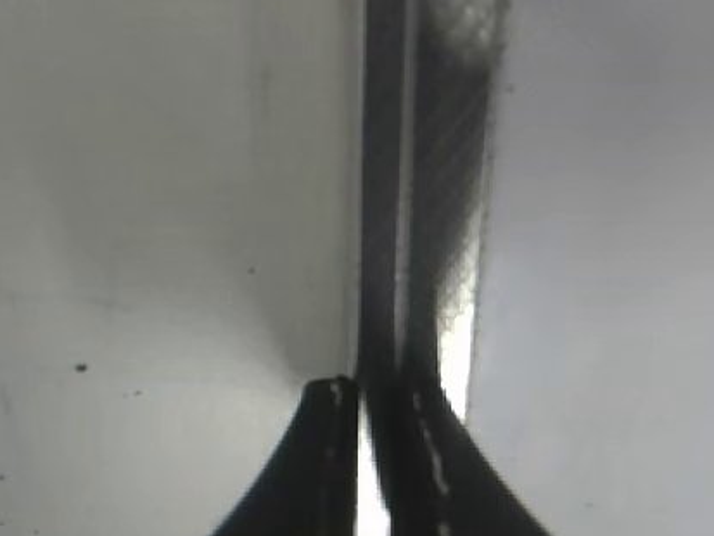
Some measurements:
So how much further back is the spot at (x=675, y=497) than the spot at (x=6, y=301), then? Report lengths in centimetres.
2.5 cm.
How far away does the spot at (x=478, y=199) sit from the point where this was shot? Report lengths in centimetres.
11.3 cm.
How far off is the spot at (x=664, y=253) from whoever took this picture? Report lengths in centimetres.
11.8 cm.
